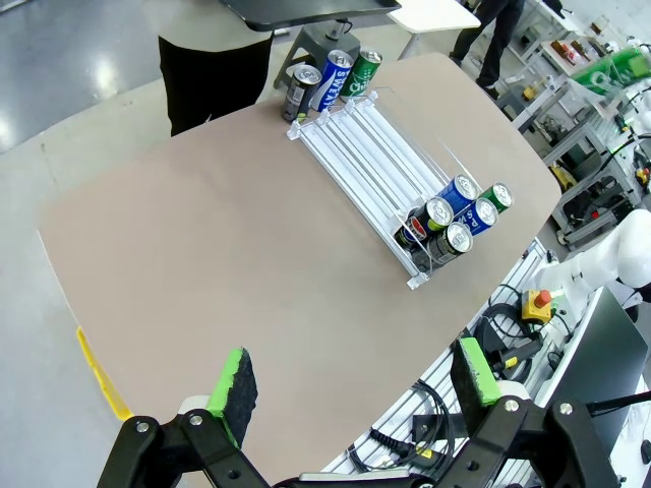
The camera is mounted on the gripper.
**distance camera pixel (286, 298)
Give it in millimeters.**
569 mm

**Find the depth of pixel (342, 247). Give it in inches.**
25.0 in

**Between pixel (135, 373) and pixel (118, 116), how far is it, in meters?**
1.579 m

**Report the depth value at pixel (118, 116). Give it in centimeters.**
155.6 cm

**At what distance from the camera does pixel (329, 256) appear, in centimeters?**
62.0 cm

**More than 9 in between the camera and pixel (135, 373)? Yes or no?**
Yes

